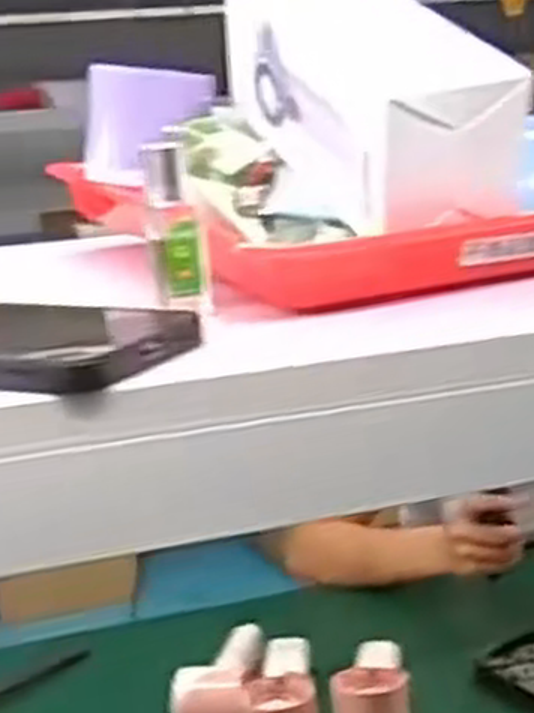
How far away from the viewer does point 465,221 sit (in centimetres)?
46.2

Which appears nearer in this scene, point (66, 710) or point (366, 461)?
point (66, 710)

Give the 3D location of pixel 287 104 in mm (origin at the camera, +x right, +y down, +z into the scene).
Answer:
(10, -115, 524)

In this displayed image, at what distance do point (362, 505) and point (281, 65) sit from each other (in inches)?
42.32

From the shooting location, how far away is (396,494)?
151.1cm

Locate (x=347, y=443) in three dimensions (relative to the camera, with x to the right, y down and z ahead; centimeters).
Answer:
(10.8, 11.7, 152.0)

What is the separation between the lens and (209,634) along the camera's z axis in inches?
47.30

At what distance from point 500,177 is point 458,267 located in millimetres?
41

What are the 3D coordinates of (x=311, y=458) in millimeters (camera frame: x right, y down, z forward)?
(60, 139, 1540)

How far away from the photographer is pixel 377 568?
122.5cm

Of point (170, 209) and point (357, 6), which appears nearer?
point (170, 209)

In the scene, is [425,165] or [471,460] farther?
[471,460]

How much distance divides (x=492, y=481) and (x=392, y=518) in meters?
0.142

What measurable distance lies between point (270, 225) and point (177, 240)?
7.1 centimetres

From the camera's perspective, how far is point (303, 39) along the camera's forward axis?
1.669 ft

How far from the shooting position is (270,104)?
1.784 feet

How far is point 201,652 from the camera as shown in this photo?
47.32 inches

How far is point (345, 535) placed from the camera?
1.251 metres

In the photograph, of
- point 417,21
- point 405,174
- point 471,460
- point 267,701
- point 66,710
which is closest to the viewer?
point 405,174

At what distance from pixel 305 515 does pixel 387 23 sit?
3.624 feet

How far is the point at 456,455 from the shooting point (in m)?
1.478

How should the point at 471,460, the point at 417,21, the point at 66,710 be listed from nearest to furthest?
the point at 417,21
the point at 66,710
the point at 471,460

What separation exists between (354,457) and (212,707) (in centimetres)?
57.1
